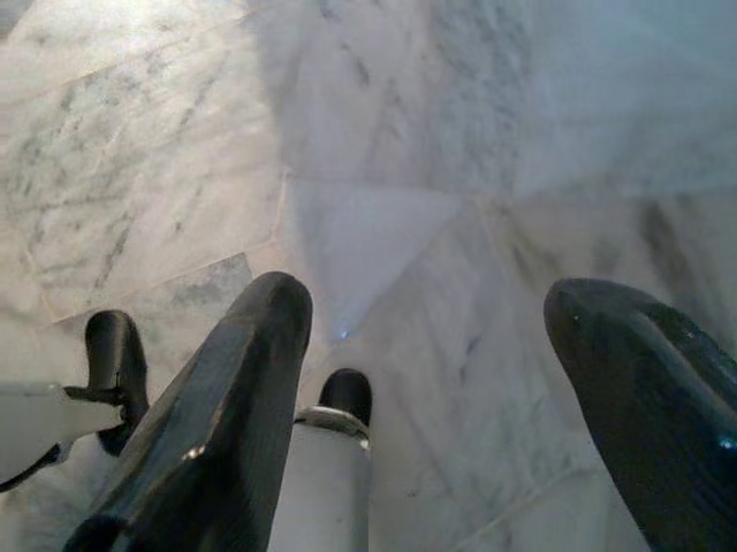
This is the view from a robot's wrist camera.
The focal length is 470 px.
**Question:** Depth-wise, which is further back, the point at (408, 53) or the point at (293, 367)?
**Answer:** The point at (408, 53) is deeper.

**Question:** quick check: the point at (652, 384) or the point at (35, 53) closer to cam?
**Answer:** The point at (652, 384).

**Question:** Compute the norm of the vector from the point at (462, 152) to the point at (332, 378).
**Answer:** approx 0.355 m

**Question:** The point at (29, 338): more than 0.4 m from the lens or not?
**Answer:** yes

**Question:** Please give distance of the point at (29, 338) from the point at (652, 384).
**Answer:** Around 0.769 m, point to point.

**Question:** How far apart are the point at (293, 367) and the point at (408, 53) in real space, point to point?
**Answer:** Straight line: 0.652 m.

